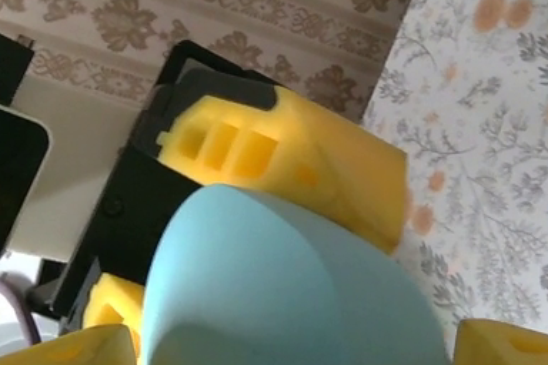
Q1. Please estimate the fingertips' distance from the light turquoise charging case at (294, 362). Measure in mm. Reply in plain English.
A1. Distance from the fingertips to the light turquoise charging case: 19 mm.

